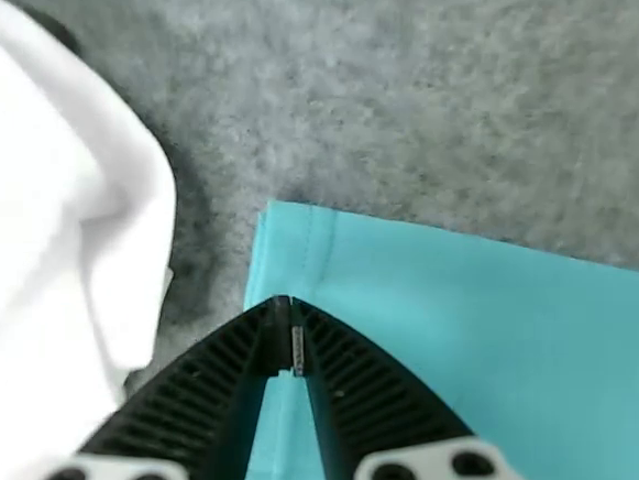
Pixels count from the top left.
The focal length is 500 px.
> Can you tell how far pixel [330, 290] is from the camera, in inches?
The depth is 5.8 in.
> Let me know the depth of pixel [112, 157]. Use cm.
The depth is 11.4 cm.
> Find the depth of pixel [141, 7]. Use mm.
Depth: 126 mm.
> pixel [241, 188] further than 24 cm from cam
no
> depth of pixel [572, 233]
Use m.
About 0.150 m from the camera.
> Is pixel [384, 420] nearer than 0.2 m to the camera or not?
yes
